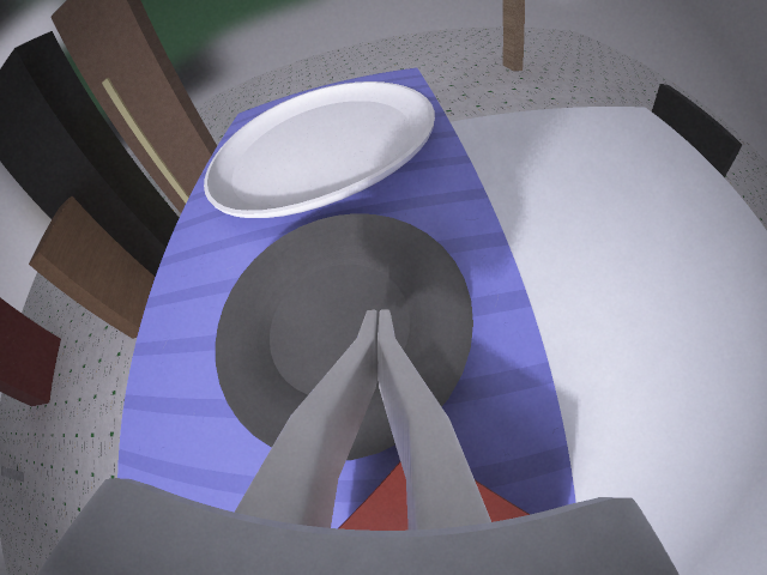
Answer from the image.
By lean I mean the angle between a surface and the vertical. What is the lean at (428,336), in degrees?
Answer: 67
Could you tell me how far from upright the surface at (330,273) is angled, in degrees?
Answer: 90
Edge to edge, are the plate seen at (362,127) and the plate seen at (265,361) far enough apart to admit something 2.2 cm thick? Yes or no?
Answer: No.
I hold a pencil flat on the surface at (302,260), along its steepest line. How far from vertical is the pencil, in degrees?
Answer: 66
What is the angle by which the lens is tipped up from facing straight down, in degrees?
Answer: 33
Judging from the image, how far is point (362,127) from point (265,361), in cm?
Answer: 25.5
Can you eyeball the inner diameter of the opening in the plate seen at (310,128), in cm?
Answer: 24.7
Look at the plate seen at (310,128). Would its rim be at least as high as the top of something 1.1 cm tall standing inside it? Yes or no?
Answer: Yes.
